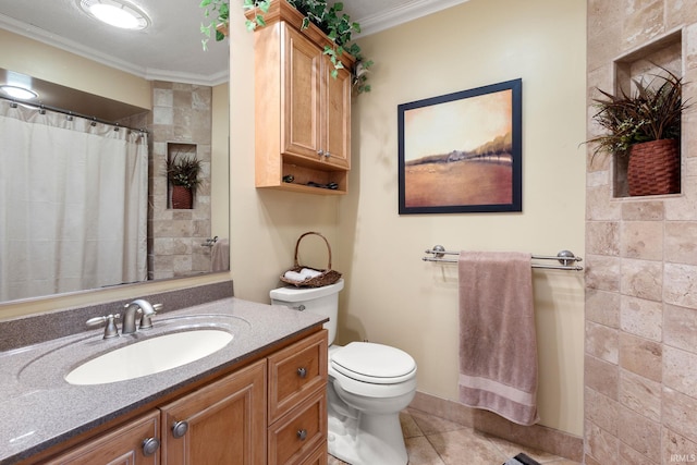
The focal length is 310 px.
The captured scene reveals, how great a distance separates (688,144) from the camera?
44.2 inches

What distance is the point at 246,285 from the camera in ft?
5.27

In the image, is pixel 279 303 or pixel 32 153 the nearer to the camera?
pixel 32 153

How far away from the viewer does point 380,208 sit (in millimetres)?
2117

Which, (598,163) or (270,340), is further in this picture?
(598,163)

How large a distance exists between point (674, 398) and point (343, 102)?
2055mm

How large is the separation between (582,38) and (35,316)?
245 cm

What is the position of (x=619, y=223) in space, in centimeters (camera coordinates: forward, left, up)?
(136, -118, 4)

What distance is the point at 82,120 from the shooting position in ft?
3.43

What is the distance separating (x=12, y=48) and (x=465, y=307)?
2.04 meters

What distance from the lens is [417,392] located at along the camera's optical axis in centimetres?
199

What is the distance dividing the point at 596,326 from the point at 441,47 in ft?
5.63

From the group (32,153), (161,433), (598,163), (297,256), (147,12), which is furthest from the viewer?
(297,256)

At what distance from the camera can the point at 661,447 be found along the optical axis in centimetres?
119

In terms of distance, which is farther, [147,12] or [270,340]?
[147,12]

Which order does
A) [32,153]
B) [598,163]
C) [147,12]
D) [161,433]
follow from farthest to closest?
[598,163] → [147,12] → [32,153] → [161,433]

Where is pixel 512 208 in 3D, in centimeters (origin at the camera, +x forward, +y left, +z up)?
(168, -88, 13)

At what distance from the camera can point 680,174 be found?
3.92ft

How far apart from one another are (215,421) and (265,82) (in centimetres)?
147

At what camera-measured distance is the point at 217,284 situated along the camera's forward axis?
1447 mm

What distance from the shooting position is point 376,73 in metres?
2.10

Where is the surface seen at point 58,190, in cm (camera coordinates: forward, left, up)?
(99, 92, 14)

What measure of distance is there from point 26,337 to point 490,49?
91.3 inches
